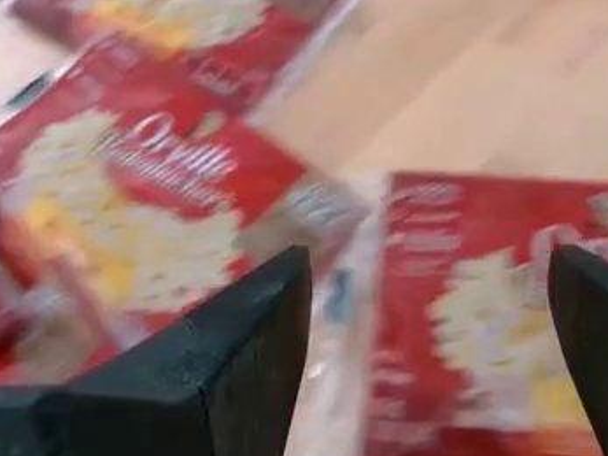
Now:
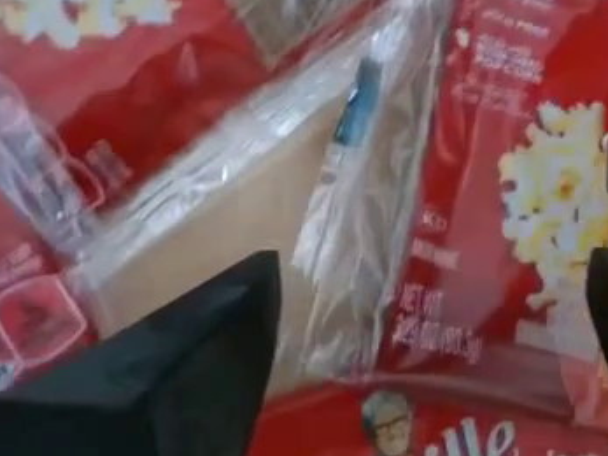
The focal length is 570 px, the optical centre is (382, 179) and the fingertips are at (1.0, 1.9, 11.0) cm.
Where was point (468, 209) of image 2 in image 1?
[411, 343]
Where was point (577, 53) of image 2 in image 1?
[484, 221]
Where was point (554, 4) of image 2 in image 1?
[461, 196]
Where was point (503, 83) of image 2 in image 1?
[427, 257]
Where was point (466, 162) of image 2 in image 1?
[408, 312]
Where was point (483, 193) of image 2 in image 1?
[421, 329]
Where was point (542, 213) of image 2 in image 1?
[468, 333]
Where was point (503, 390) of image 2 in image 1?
out of view
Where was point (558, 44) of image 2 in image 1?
[467, 220]
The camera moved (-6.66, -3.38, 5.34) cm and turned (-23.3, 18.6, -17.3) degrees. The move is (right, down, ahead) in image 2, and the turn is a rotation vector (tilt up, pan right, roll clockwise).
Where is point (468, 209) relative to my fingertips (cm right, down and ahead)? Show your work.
In image 1: (411, 343)
Lens distortion: small
Corrected for the turn = (411, 343) rotated by (23.3, -18.6, 17.3) degrees = (208, 82)
Parallax in x = 208 - 468 = -260 px
Pixels from centre = 208 - 382 = -174 px
Depth = (focal length × move right - pixels from centre × move ahead) / parallax = (570 × (-6.66) - (-174) × 5.34) / (-260) = (-3796.2 - (-929.16)) / (-260) = -2867.04 / (-260) = 11.0 cm
Right of the camera = (x - centre x) × depth / focal length = (468 - 382) × 11.0 / 570 = 1.7 cm
Down from the camera = (y - centre y) × depth / focal length = (209 - 179) × 11.0 / 570 = 0.6 cm
From the fingertips = (right, down, depth) - fingertips = (1.7, 0.6, 11.0) - (1.0, 1.9, 11.0) = (0.7, -1.3, 0.0) cm
Between the fingers? maybe
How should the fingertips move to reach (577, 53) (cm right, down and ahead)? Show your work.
In image 1: (484, 221)
Lens distortion: small
Corrected for the turn = (484, 221) rotated by (23.3, -18.6, 17.3) degrees = (317, -15)
Parallax in x = 317 - 577 = -260 px
Pixels from centre = 317 - 382 = -65 px
Depth = (focal length × move right - pixels from centre × move ahead) / parallax = (570 × (-6.66) - (-65) × 5.34) / (-260) = (-3796.2 - (-347.1)) / (-260) = -3449.1 / (-260) = 13.3 cm
Right of the camera = (x - centre x) × depth / focal length = (577 - 382) × 13.3 / 570 = 4.5 cm
Down from the camera = (y - centre y) × depth / focal length = (53 - 179) × 13.3 / 570 = -2.9 cm
From the fingertips = (right, down, depth) - fingertips = (4.5, -2.9, 13.3) - (1.0, 1.9, 11.0) = (3.5, -4.8, 2.3) cm
Between the fingers? no
